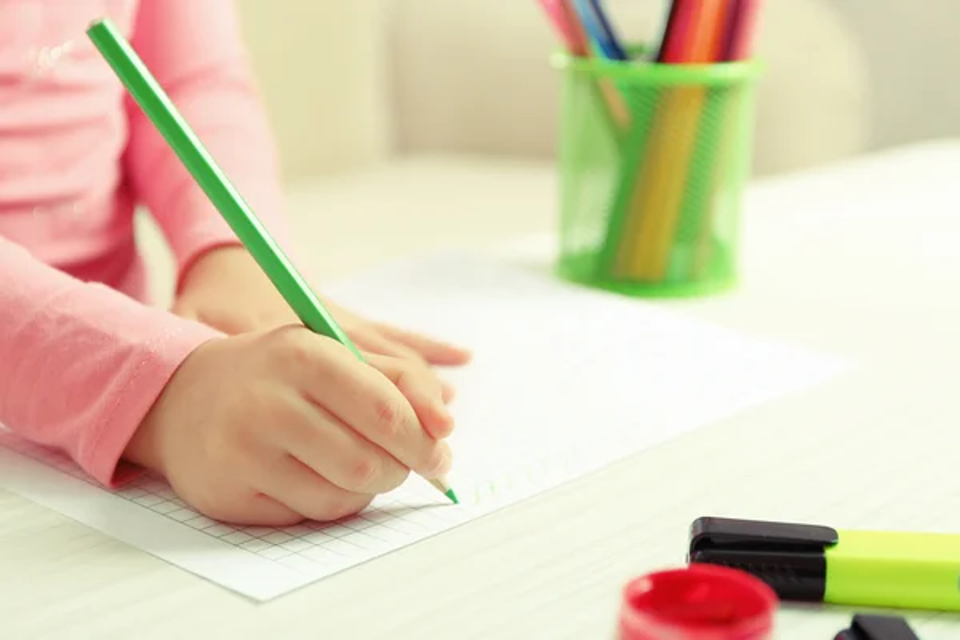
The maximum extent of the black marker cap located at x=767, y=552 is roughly 1.7 in.
